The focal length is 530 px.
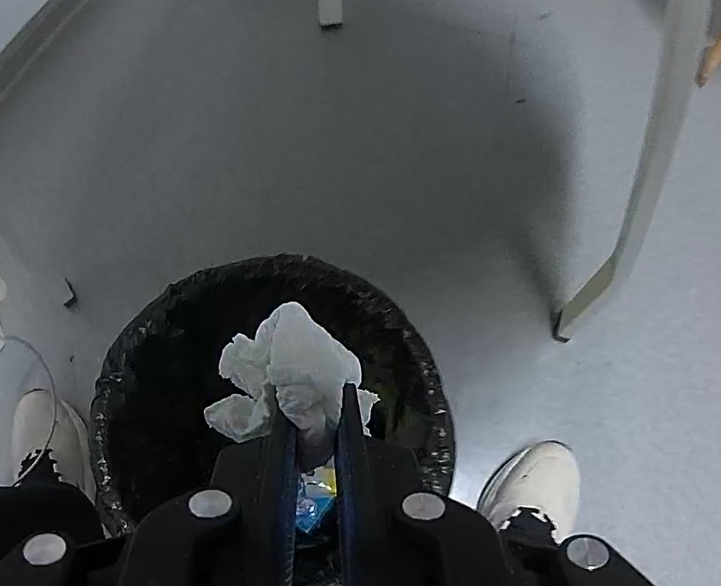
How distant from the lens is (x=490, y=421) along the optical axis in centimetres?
60.2

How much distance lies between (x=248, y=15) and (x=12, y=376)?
0.76 m

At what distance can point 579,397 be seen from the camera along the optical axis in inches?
24.26

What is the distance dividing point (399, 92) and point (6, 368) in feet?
2.38

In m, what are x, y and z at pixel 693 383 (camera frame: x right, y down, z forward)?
(0.466, 0.129, 0.625)

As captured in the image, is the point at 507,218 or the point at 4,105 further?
the point at 4,105

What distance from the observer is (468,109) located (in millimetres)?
800

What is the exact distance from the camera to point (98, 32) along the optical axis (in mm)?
876

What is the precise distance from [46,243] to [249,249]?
0.31 metres

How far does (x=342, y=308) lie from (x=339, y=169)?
388 millimetres

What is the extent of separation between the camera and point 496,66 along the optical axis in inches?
33.43

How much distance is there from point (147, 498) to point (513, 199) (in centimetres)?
60.7

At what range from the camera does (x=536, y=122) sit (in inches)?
31.38

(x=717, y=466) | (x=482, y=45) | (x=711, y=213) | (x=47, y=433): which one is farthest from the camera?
(x=482, y=45)

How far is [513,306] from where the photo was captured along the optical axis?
0.66m

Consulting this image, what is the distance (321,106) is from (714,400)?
738mm

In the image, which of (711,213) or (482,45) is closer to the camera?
(711,213)

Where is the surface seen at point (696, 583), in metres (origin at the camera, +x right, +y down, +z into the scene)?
(0.448, 0.382, 0.511)

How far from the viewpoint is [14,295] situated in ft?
2.10

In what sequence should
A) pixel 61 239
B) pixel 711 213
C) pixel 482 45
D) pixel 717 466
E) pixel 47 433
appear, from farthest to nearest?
1. pixel 482 45
2. pixel 711 213
3. pixel 61 239
4. pixel 717 466
5. pixel 47 433

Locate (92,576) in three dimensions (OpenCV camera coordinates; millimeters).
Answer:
(-39, 43, 64)

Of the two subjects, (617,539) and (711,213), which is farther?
(711,213)

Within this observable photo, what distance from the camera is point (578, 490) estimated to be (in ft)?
1.71
